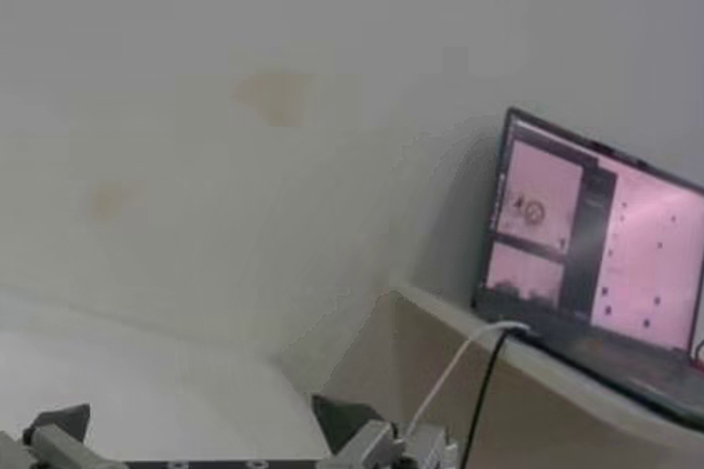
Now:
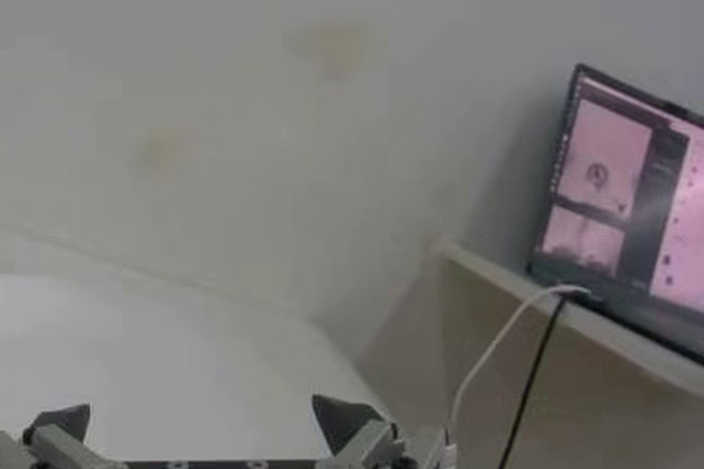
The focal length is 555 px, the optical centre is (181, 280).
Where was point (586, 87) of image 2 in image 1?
[519, 129]
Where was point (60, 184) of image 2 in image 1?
[13, 231]
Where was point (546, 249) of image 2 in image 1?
[490, 284]
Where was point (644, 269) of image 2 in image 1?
[584, 300]
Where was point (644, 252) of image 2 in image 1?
[583, 284]
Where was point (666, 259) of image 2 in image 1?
[604, 290]
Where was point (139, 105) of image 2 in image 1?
[89, 153]
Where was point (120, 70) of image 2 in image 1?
[70, 119]
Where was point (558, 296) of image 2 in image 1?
[499, 332]
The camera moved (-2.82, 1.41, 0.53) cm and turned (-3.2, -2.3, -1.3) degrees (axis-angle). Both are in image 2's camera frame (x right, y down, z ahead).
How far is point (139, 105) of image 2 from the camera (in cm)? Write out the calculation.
Same point in image 1: (89, 153)
Lens distortion: small
Corrected for the turn = (89, 153) rotated by (3.2, 2.3, 1.3) degrees = (114, 119)
Disparity in x = 114 - 139 = -25 px
Pixels from centre = 114 - 181 = -67 px
Depth = (focal length × move right - pixels from centre × move ahead) / disparity = (555 × (-2.82) - (-67) × 0.53) / (-25) = (-1565.1 - (-35.51)) / (-25) = -1529.59 / (-25) = 61.2 cm
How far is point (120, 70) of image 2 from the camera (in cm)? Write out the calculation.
Same point in image 1: (70, 119)
Lens distortion: small
Corrected for the turn = (70, 119) rotated by (3.2, 2.3, 1.3) degrees = (95, 84)
Disparity in x = 95 - 120 = -25 px
Pixels from centre = 95 - 181 = -86 px
Depth = (focal length × move right - pixels from centre × move ahead) / disparity = (555 × (-2.82) - (-86) × 0.53) / (-25) = (-1565.1 - (-45.58)) / (-25) = -1519.52 / (-25) = 60.8 cm
